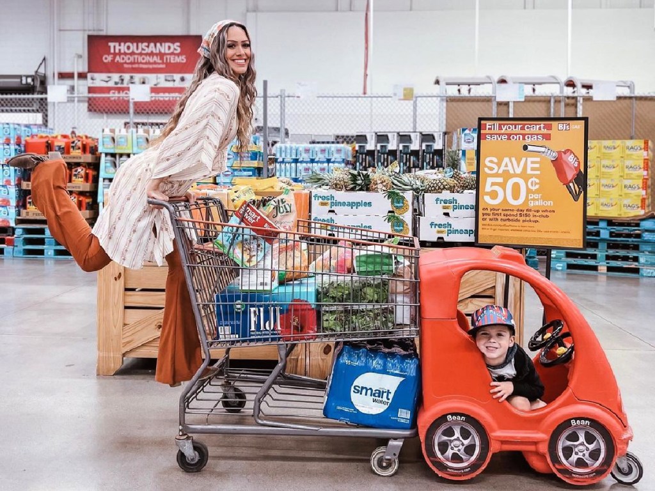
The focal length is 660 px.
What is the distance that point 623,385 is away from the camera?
3.70 meters

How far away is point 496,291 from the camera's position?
3.61 m

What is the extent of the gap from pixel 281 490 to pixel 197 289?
2.63ft

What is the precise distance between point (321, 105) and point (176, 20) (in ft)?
13.4

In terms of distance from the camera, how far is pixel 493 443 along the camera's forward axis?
7.93ft

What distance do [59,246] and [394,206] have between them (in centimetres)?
745

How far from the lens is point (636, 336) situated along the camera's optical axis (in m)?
4.93

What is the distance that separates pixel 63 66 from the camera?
15.2m

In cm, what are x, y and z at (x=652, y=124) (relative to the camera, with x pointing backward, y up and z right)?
(-959, 176, 470)

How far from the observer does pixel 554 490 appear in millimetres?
2412

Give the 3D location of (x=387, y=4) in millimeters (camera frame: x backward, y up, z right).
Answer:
(-14273, 5193, 1290)

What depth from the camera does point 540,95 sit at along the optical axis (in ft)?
31.2

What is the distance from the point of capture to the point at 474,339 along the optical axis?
2.56 m

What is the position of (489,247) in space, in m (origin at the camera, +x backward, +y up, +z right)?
(-4.14, -0.01, 1.01)

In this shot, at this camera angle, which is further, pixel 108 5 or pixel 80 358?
pixel 108 5

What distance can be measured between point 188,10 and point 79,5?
99.6 inches

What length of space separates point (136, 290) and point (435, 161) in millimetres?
4264

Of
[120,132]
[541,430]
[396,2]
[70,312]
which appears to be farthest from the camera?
[396,2]

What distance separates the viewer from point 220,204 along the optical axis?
117 inches

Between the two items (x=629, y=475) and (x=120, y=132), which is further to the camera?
(x=120, y=132)

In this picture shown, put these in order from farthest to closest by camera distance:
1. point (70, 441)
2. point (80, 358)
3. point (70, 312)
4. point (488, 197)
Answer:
1. point (70, 312)
2. point (80, 358)
3. point (488, 197)
4. point (70, 441)

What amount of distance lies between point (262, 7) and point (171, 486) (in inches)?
541

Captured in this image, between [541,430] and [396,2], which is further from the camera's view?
[396,2]
